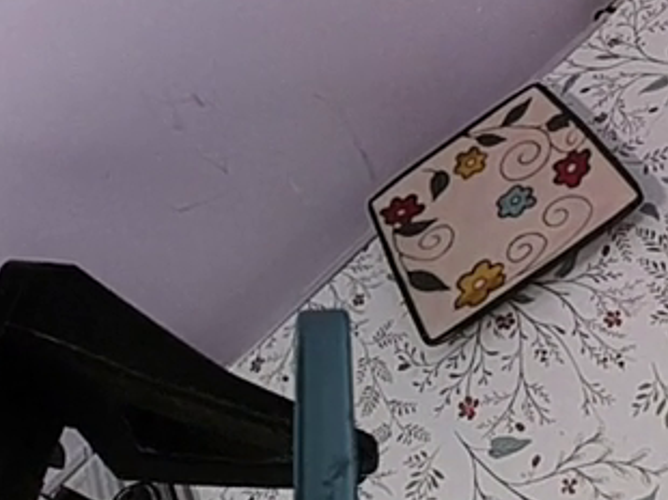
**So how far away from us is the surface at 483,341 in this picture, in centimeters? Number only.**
56.9

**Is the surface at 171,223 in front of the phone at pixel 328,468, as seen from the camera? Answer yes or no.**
no

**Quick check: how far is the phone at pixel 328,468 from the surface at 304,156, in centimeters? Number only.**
67.1

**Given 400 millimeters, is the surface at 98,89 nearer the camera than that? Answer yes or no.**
no

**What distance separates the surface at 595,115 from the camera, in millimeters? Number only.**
637

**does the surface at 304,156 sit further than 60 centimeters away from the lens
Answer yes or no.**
yes

